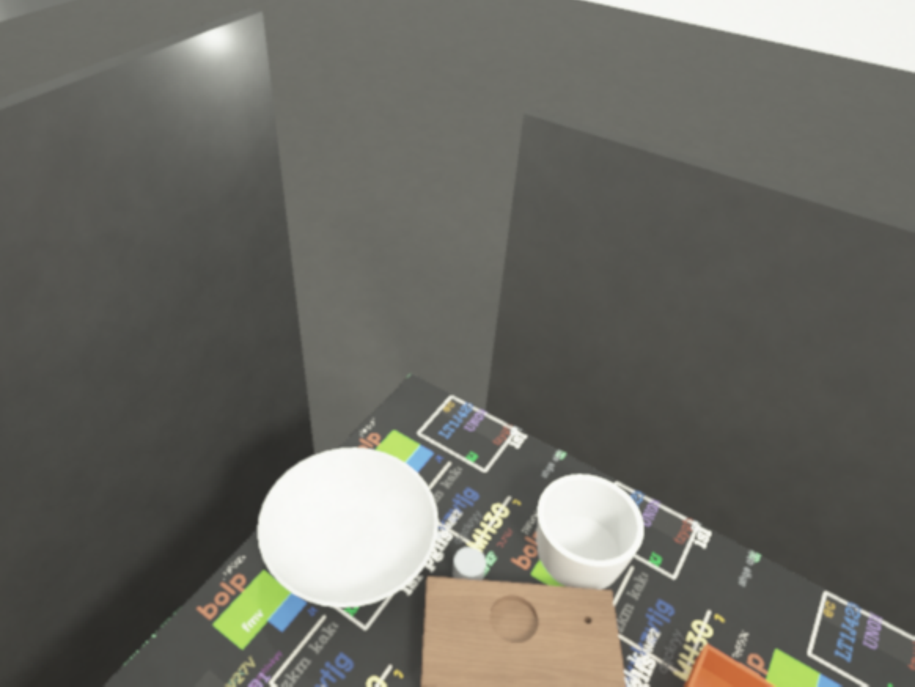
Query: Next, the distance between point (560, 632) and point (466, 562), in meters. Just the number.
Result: 0.111
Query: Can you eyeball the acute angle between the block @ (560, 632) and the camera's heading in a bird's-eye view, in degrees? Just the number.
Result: 88
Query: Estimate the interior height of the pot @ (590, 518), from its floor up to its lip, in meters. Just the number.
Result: 0.059
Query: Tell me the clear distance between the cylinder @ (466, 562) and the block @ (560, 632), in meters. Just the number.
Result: 0.006
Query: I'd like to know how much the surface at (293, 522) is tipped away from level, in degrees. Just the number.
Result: 39
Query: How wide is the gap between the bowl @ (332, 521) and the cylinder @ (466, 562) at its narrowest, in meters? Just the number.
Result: 0.028
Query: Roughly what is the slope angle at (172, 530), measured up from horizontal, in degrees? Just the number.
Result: 90
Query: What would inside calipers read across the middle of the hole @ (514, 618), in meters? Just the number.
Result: 0.046
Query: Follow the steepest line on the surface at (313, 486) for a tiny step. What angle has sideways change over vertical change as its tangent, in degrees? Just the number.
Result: 44
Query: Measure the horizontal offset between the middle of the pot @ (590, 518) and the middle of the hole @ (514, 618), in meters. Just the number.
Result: 0.121
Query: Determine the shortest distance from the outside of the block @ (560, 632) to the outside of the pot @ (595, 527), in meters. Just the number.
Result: 0.008
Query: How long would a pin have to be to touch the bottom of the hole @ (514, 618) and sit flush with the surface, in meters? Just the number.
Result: 0.010
